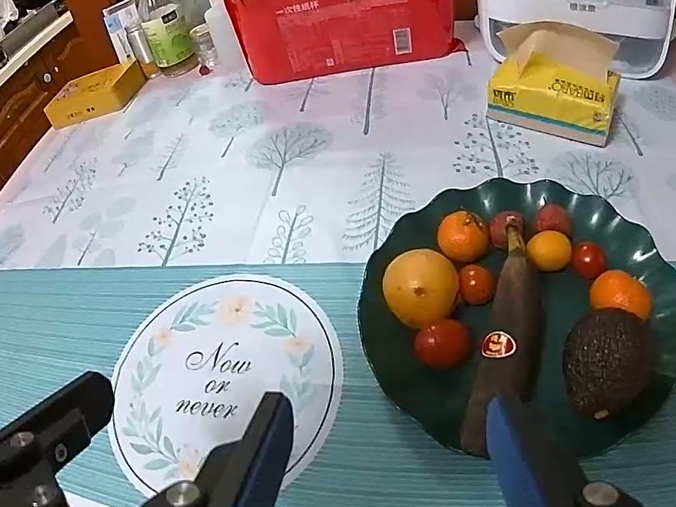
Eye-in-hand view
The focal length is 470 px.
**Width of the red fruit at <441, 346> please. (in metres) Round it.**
0.04

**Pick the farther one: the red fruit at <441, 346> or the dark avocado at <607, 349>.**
red fruit

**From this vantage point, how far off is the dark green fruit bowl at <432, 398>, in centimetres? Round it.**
30

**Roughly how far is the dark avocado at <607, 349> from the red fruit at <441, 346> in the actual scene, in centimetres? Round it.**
11

